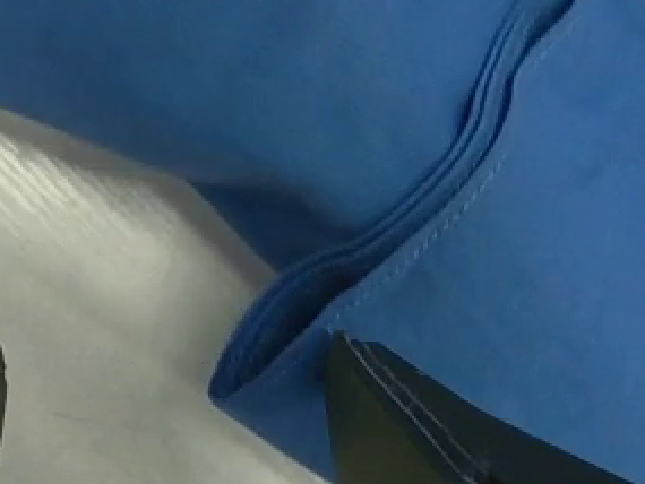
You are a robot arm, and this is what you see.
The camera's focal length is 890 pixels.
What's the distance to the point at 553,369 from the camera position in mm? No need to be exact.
166 millimetres
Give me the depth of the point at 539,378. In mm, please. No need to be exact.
166 millimetres
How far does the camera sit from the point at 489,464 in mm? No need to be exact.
91 millimetres
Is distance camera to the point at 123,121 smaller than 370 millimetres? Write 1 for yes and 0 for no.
1
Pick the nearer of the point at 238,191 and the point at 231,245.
the point at 238,191
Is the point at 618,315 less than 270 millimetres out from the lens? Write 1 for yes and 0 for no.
1
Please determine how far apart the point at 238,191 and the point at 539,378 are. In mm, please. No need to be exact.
64 millimetres
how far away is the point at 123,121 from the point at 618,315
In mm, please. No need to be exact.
96 millimetres
